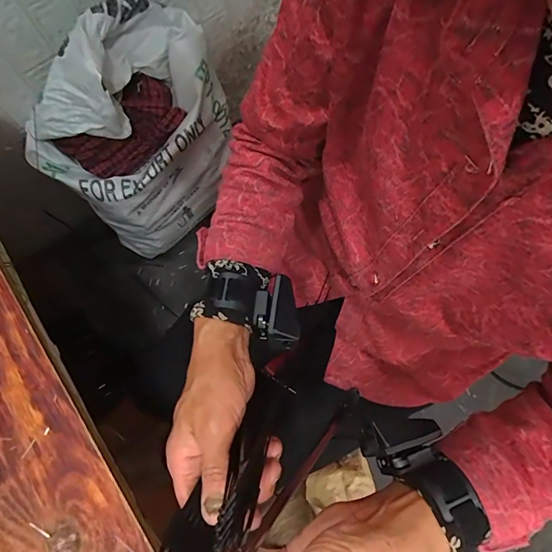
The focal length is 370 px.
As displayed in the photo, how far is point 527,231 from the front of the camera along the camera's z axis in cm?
20.9

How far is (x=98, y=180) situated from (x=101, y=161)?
44 millimetres

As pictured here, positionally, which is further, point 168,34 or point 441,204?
point 168,34

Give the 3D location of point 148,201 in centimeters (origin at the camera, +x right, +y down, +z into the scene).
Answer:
(-31.2, -18.2, 90.6)

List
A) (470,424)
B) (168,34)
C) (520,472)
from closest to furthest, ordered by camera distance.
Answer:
(520,472) < (470,424) < (168,34)

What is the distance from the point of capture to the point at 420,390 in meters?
0.493

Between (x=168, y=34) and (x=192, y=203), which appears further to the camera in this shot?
(x=192, y=203)

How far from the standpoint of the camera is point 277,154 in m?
0.340

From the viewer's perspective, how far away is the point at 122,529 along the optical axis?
0.308 m

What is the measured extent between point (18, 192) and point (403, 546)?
1.170m

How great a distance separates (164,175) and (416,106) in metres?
0.758

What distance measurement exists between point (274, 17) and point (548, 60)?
1.140 meters

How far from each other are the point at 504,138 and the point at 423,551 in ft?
0.841

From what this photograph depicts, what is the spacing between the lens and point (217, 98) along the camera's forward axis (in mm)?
902

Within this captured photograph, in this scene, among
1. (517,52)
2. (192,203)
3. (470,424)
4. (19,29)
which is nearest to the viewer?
(517,52)

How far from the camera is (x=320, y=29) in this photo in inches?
9.71

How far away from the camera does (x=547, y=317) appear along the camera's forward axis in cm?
25.4

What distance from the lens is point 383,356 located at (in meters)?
0.467

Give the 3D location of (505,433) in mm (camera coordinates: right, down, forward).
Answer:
(185, 127, 306)

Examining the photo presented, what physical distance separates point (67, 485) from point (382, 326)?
34.7 cm

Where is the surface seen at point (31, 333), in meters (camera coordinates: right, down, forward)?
(-0.232, 0.055, 0.348)

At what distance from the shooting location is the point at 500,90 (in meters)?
0.159

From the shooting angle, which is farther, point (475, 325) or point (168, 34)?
point (168, 34)
